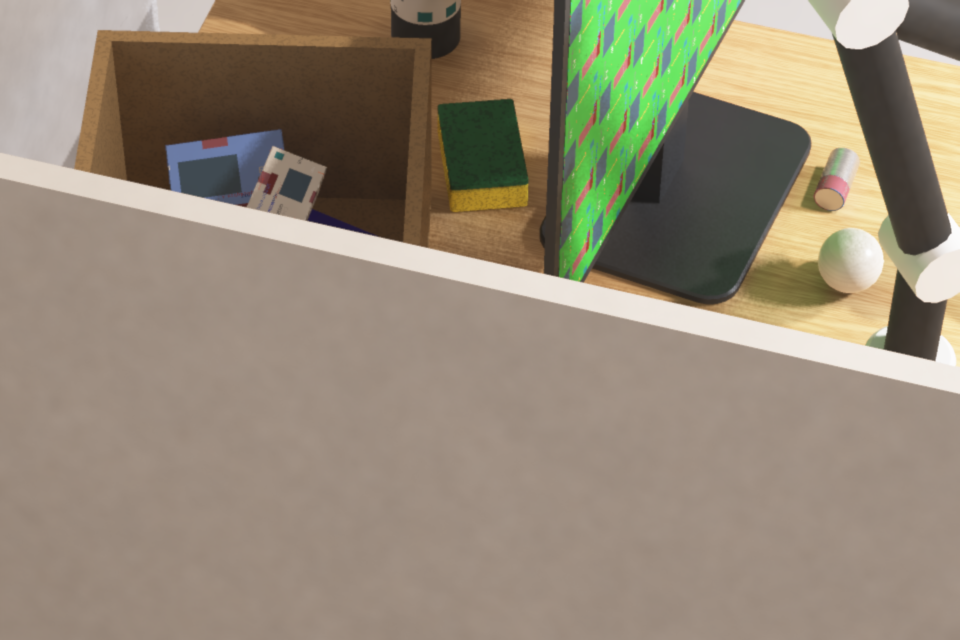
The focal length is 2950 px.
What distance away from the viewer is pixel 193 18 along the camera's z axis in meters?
3.75

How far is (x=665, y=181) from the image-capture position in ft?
7.86

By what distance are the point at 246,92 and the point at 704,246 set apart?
1.266 ft

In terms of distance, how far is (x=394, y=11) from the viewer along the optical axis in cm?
250.7

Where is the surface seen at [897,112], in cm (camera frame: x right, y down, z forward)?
(28.5, -14.1, 201.1)

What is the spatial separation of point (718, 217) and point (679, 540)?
589mm

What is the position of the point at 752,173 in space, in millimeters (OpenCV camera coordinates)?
(224, -120, 2424)

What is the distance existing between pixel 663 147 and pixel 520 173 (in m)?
0.12

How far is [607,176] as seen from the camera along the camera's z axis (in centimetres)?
216.9

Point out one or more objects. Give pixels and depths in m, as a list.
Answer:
- monitor [662, 140]: 2.299 m
- battery [836, 179]: 2.398 m

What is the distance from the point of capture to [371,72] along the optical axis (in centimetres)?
230.5

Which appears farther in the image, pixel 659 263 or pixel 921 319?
pixel 659 263

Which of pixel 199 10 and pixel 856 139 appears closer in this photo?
pixel 856 139

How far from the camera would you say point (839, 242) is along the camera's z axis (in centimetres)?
231.8

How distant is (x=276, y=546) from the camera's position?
1978 mm

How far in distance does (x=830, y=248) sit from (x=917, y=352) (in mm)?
135

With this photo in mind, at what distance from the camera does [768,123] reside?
246.4 centimetres
